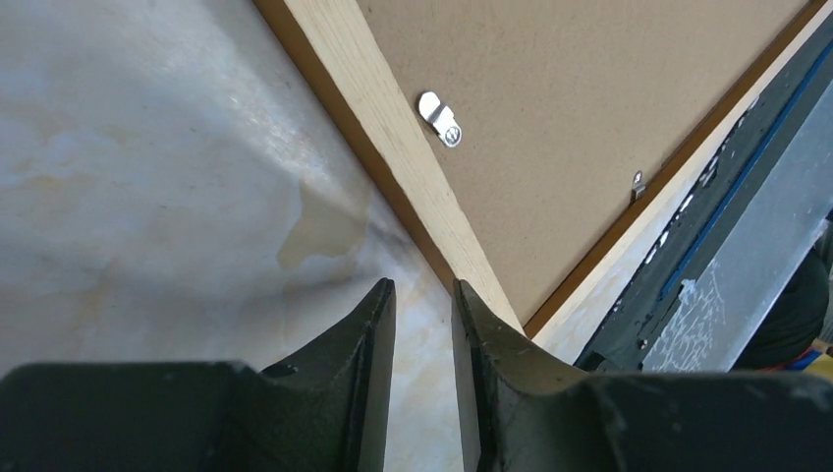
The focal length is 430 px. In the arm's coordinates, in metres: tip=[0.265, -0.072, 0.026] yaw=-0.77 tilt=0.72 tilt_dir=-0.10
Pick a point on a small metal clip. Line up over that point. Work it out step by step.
Small metal clip: pixel (435, 112)
Spot straight below the gripper: (396, 269)
Gap right in the picture ≈ 0.008 m
Gap up in the picture ≈ 0.059 m
Picture right, in the arm's axes = (cos(yaw), sin(yaw)) = (cos(-0.77), sin(-0.77)) = (0.718, -0.696)
Picture up, in the arm's axes = (-sin(yaw), cos(yaw)) = (0.696, 0.718)
Move = gap right × picture right + gap up × picture up = 0.008 × (0.718, -0.696) + 0.059 × (0.696, 0.718) = (0.047, 0.037) m
New position = tip + move = (0.265, -0.072) + (0.047, 0.037) = (0.312, -0.035) m
Distance to move = √(0.047² + 0.037²) = 0.060 m
Lined up before the move (within 0.02 m)? 0.060 ≥ 0.02, so no
